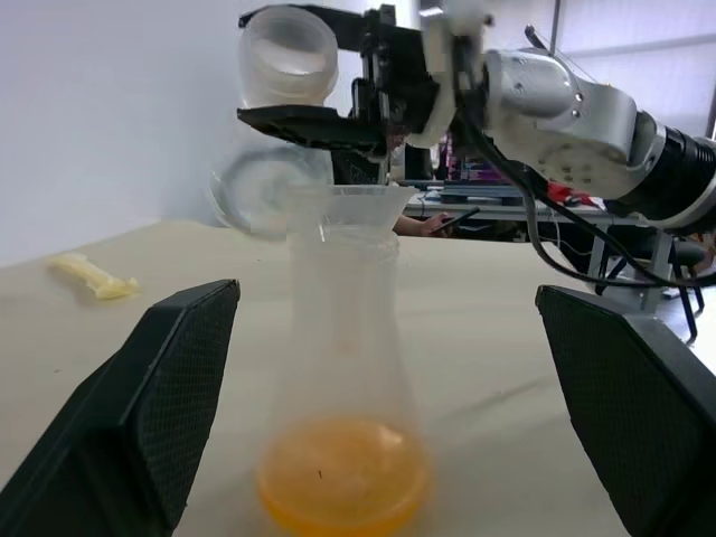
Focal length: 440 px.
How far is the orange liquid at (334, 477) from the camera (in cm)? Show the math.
True size ≈ 8.7 cm
Opposite edges: (257, 477), (429, 477)
Size in the image = 429 − 257 = 172 px
Depth = focal length × true size / size in the image = 440 × 8.7 / 172 = 22.3 cm
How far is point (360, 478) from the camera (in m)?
0.223
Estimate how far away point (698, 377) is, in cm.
6.1
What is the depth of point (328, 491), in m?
0.213
